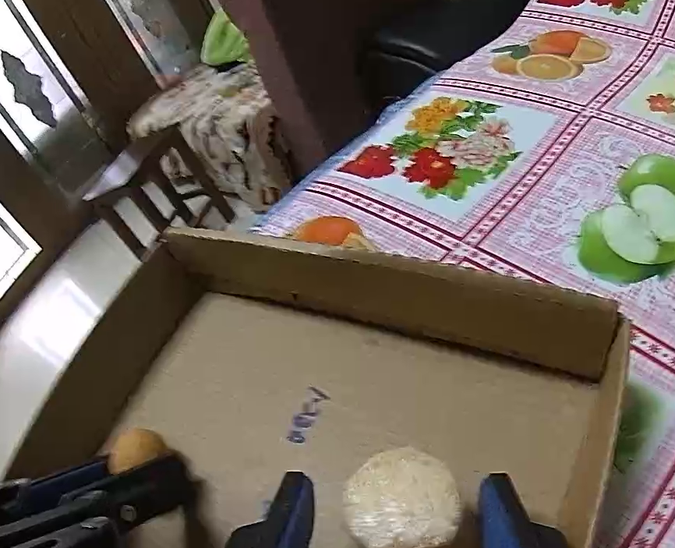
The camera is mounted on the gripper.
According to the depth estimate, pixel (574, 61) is 27.9cm from the camera.
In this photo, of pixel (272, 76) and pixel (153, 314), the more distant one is pixel (272, 76).
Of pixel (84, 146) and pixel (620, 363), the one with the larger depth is pixel (84, 146).
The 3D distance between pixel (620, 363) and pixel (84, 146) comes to 312.0cm.
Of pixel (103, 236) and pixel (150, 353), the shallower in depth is pixel (150, 353).
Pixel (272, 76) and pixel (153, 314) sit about 115.9cm from each other.
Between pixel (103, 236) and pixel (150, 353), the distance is 266.4cm.
